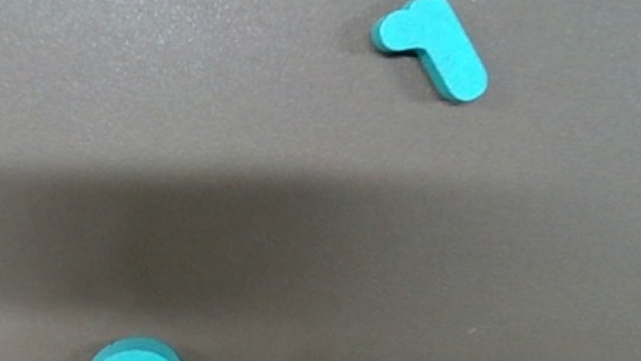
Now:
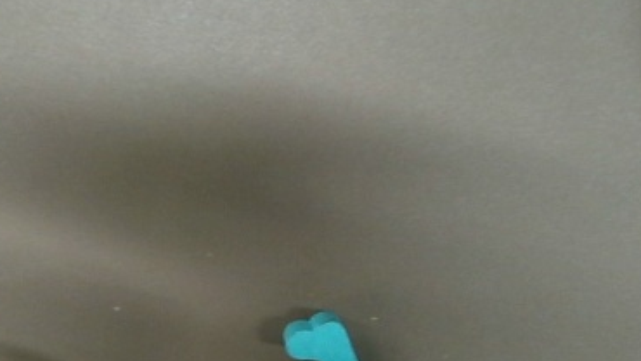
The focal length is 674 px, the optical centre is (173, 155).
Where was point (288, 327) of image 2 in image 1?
[374, 22]
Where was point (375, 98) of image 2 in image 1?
out of view
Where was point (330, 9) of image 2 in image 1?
out of view
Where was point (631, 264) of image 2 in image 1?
out of view
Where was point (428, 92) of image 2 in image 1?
out of view
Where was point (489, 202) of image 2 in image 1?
out of view
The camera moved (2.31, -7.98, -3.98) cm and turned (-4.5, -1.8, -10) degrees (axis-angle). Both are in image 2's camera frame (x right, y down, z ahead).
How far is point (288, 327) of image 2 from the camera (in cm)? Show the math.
Same point in image 1: (374, 22)
Lens distortion: small
Without the rotation = (374, 22) rotated by (4.5, 1.8, 10) degrees = (426, 5)
Parallax in y = 5 - 327 = -322 px
Pixels from centre = 5 - 155 = -150 px
Depth = (focal length × move down - pixels from centre × move ahead) / parallax = (674 × (-7.98) - (-150) × (-3.98)) / (-322) = (-5378.52 - 597) / (-322) = -5975.52 / (-322) = 18.6 cm
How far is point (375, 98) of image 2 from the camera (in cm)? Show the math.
Same point in image 1: out of view, so can't triangulate
Depth ≈ 17.5 cm
